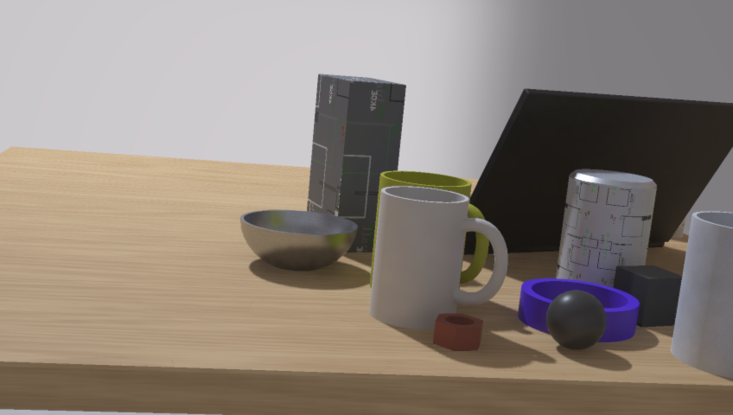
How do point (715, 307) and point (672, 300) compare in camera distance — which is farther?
point (672, 300)

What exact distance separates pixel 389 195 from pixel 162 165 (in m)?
0.723

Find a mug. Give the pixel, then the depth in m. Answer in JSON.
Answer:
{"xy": [426, 257], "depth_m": 0.683}

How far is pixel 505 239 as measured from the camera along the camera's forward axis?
96.4 cm

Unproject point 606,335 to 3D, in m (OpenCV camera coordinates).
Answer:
(0.180, 0.096, 0.703)

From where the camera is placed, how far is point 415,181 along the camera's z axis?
2.704 ft

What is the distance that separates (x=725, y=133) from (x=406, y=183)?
0.423 m

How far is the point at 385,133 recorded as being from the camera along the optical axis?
903 millimetres

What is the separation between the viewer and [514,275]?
88.7 centimetres

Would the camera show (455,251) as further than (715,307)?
Yes

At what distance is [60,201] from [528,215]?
0.505 metres

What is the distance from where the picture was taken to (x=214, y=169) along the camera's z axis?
1355 millimetres

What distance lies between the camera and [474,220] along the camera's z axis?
0.691m

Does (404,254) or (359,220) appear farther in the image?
(359,220)

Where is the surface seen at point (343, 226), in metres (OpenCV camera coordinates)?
(-0.021, 0.017, 0.872)

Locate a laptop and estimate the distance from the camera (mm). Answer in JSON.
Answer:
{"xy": [602, 142], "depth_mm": 919}

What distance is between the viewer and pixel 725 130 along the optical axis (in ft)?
3.237

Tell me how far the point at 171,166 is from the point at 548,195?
611 mm

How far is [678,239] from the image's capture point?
1.153 m
